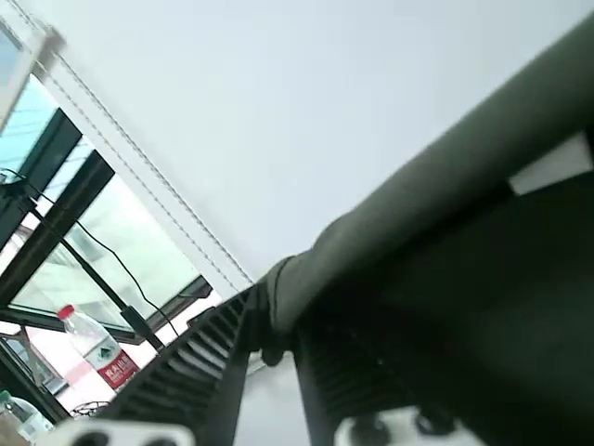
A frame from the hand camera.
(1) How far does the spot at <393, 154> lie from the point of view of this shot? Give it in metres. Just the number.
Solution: 0.496
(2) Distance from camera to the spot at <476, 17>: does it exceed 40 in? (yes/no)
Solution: no
